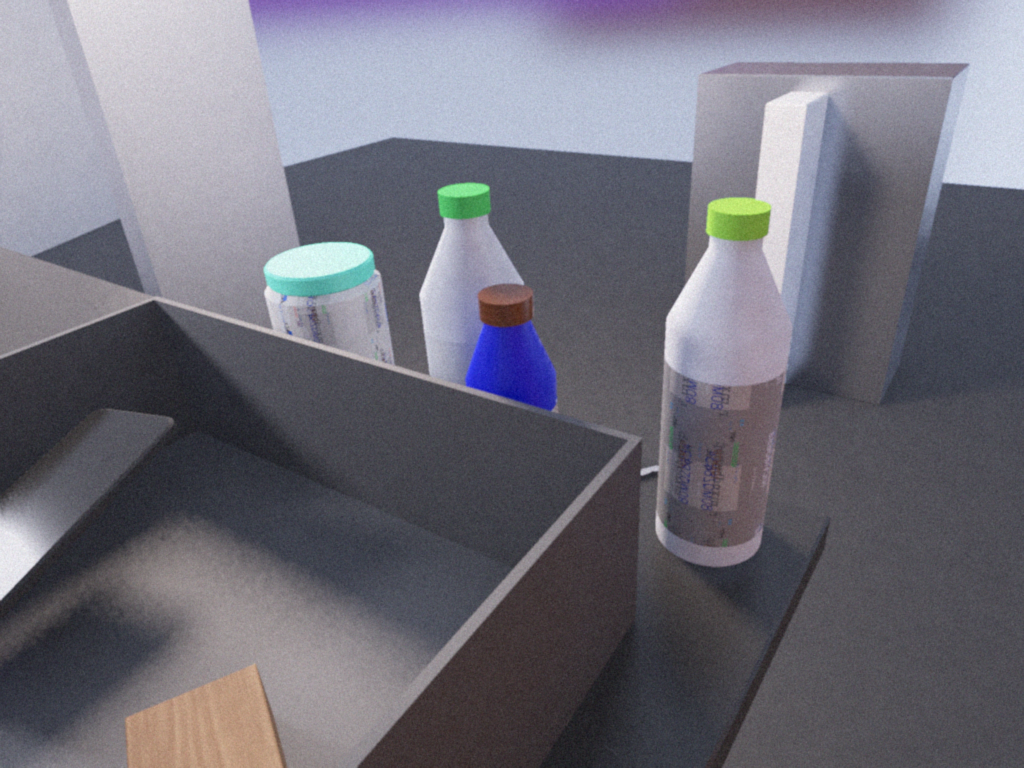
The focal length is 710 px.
Which one is more in the foreground, point (117, 447) or the bottle located at (722, 393)?

bottle located at (722, 393)

From the camera's point of view, which is nearer: point (795, 151) or point (609, 477)?

point (609, 477)

Camera-to-point (550, 330) range in millimetres? Just the number.

2641

